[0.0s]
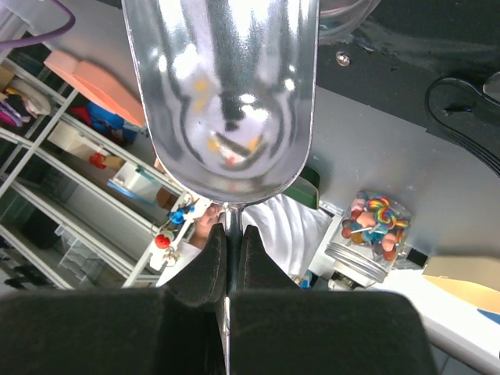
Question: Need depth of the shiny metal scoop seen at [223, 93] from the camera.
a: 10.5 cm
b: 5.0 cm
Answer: a: 10.5 cm

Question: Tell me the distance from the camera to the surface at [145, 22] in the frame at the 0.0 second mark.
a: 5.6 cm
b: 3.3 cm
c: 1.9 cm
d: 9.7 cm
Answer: d: 9.7 cm

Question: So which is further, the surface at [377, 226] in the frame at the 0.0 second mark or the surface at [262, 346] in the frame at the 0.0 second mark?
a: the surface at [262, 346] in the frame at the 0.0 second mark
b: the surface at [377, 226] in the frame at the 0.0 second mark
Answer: b: the surface at [377, 226] in the frame at the 0.0 second mark

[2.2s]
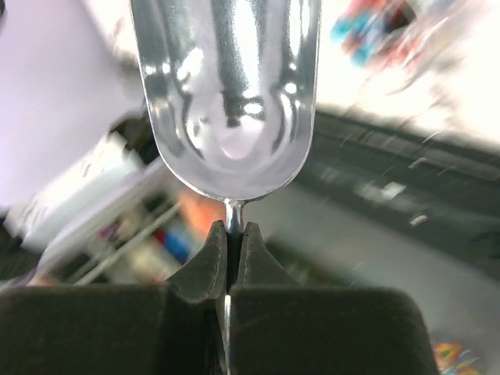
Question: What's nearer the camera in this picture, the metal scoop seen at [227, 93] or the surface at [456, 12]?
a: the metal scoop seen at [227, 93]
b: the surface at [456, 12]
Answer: a: the metal scoop seen at [227, 93]

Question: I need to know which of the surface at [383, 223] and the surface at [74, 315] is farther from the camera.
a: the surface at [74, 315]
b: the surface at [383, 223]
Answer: b: the surface at [383, 223]

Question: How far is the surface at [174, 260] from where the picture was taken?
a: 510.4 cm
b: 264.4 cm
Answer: b: 264.4 cm

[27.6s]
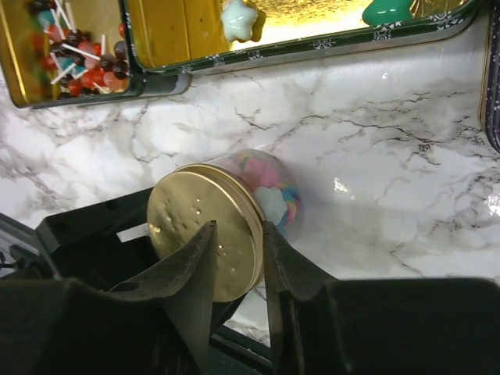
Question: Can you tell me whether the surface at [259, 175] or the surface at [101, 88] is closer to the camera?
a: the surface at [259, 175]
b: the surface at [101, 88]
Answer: a: the surface at [259, 175]

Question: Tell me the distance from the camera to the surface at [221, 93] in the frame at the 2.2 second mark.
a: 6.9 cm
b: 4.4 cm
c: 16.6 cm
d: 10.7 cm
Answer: d: 10.7 cm

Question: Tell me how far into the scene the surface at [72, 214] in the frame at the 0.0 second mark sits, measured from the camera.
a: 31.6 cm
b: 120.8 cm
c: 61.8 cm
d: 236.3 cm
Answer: d: 236.3 cm

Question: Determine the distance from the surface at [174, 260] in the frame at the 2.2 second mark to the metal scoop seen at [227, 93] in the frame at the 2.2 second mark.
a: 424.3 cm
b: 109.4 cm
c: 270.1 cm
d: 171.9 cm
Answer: c: 270.1 cm

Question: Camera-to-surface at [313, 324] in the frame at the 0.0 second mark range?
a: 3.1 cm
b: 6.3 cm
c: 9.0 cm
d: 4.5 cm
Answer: a: 3.1 cm

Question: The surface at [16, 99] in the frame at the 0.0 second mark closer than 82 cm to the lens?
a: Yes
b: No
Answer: b: No

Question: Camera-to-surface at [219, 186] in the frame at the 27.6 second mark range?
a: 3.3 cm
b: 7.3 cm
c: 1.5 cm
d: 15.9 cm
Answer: d: 15.9 cm

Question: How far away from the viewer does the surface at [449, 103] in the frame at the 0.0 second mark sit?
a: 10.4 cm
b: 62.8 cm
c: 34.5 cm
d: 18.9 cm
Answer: d: 18.9 cm

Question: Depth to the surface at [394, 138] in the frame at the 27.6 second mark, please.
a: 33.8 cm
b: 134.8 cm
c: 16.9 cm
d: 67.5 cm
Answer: c: 16.9 cm

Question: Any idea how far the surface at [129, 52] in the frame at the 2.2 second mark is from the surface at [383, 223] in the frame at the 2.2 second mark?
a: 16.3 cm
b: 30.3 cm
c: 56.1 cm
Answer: c: 56.1 cm

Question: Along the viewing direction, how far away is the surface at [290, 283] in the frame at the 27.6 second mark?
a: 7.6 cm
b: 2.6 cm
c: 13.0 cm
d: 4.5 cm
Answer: a: 7.6 cm

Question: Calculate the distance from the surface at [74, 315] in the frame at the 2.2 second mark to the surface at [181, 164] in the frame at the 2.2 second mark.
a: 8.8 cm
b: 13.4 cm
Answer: a: 8.8 cm

